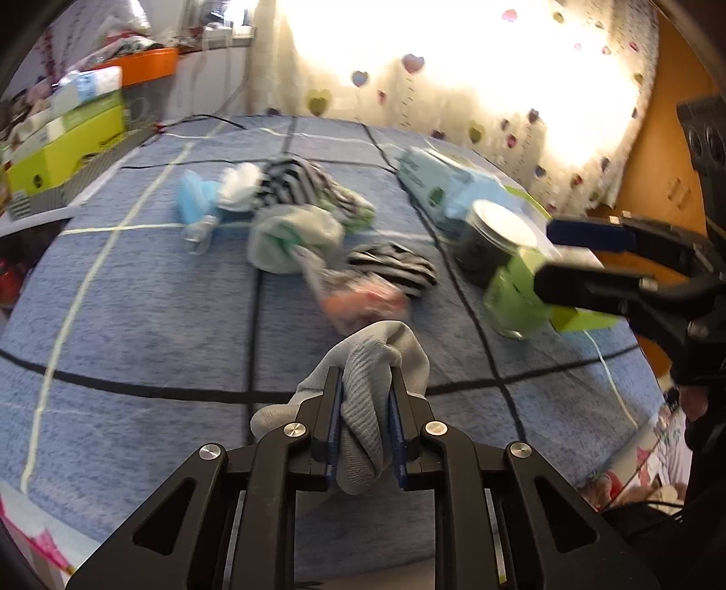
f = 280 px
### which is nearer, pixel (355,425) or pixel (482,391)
Between pixel (355,425) and pixel (482,391), the one closer to the camera is pixel (355,425).

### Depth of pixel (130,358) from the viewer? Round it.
The camera sees pixel (130,358) at a depth of 0.13 m.

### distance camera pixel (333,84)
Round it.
From the lens, pixel (333,84) is about 0.50 m away.

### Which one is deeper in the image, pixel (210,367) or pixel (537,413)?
Measured from the camera, the farther of pixel (537,413) and pixel (210,367) is pixel (537,413).

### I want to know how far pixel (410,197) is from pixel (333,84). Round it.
Between pixel (410,197) and pixel (333,84), the distance is 0.43 m.

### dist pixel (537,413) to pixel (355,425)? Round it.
A straight line from pixel (537,413) to pixel (355,425) would be 0.15 m long.

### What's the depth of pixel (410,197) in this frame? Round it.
The camera sees pixel (410,197) at a depth of 0.33 m.

